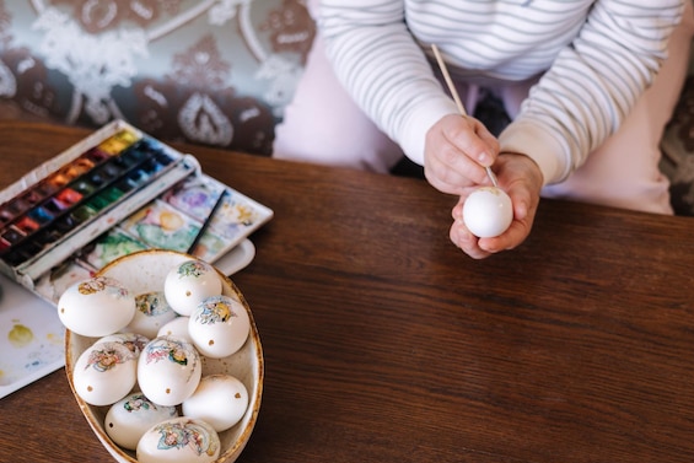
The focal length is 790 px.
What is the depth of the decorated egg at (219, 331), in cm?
55.3
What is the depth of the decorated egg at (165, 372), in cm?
52.5
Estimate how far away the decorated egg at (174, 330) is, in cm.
56.6
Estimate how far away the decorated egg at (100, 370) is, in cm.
52.4
